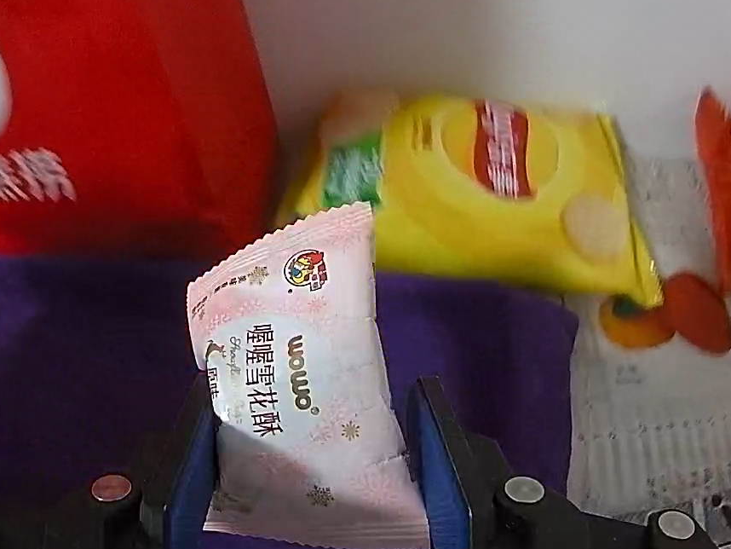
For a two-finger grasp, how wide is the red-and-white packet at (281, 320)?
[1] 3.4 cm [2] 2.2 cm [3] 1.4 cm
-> [1]
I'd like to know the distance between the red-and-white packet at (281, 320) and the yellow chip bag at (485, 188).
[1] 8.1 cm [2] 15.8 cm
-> [2]
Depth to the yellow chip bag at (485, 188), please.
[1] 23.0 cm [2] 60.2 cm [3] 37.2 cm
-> [1]
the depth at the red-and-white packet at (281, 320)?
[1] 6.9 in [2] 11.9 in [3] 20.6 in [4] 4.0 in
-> [4]
